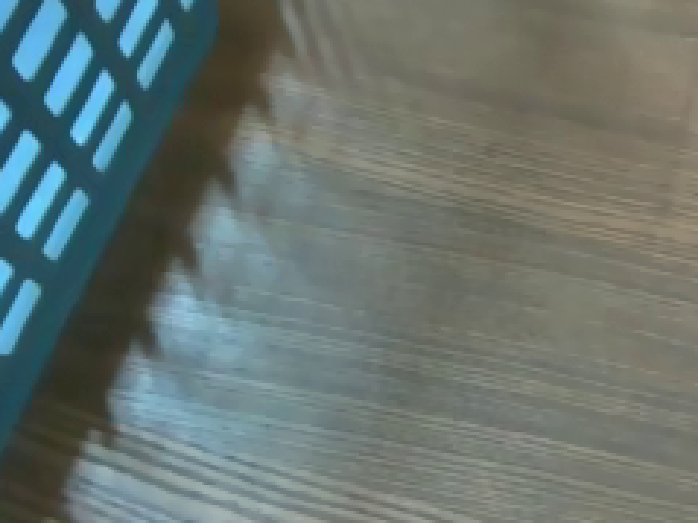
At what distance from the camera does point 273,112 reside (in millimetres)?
421

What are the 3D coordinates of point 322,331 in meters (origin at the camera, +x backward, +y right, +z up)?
(-0.382, -0.009, -0.028)

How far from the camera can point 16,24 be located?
0.292 m

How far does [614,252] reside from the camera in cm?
37.0

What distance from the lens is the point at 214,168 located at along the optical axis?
417 mm

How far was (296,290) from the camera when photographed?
390mm

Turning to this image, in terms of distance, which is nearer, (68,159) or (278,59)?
(68,159)

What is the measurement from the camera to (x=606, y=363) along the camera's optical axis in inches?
13.96

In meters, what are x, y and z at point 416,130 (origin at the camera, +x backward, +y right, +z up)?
(-0.406, 0.030, 0.055)

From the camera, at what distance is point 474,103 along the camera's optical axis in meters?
0.405

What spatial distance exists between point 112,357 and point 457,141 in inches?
6.37

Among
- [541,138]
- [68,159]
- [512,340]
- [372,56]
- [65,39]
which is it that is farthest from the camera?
[372,56]

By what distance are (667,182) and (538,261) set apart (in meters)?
0.064

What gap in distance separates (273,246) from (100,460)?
104 millimetres

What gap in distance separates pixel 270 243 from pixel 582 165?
132 millimetres

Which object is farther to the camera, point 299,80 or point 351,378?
point 299,80

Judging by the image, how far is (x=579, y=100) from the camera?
1.302ft

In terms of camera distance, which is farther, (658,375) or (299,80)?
(299,80)

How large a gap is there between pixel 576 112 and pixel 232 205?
148 millimetres

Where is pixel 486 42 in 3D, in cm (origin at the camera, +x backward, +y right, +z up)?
(-41.5, 6.1, 9.6)

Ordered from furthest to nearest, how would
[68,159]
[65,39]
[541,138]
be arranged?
[541,138]
[68,159]
[65,39]

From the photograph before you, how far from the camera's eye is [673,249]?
1.199 feet

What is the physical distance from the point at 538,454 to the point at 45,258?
187mm
